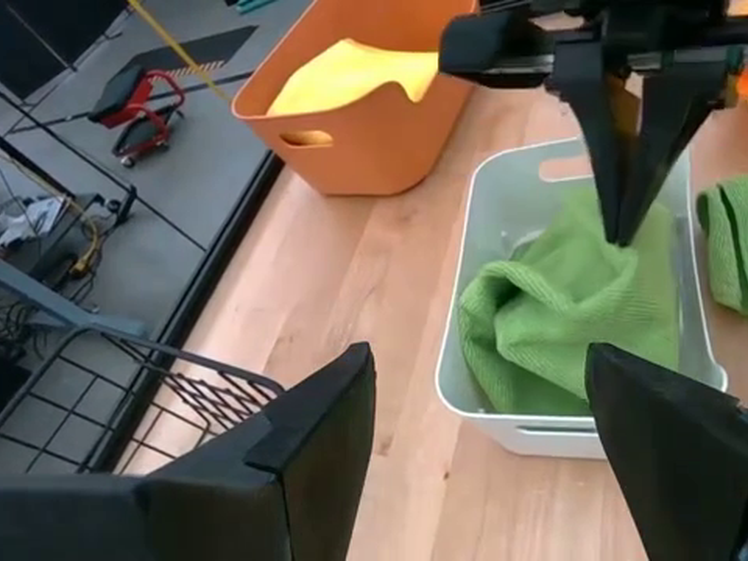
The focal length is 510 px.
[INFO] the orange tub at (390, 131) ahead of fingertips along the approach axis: 37 cm
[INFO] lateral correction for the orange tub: left
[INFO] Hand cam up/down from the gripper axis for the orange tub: up
